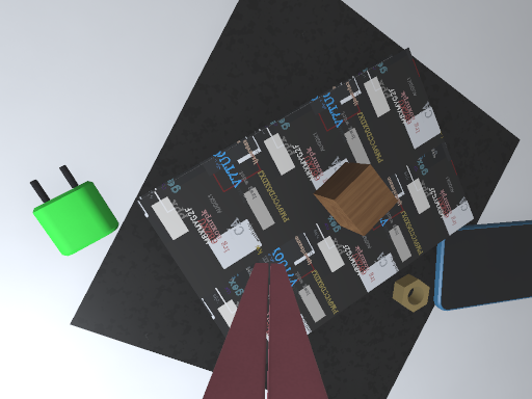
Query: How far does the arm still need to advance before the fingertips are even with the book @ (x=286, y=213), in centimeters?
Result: In the pointing direction, the distance still to close between the jaws and the book @ (x=286, y=213) is 11.5 centimeters.
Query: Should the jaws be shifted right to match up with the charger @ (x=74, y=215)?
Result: No.
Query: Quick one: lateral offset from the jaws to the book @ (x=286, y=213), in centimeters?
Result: For the fingers to line up with the book @ (x=286, y=213), the hand should shift 1.0 centimeters to the right.
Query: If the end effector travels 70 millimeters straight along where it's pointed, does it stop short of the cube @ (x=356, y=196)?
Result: Yes.
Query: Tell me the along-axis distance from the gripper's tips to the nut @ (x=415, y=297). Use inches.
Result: Only counting the approach direction, the nut @ (x=415, y=297) is forward of the fingertip plane by 5.7 inches.
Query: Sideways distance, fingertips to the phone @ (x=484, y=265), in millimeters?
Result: The lateral move that lines the hand up with the phone @ (x=484, y=265) is 196 millimeters to the right.
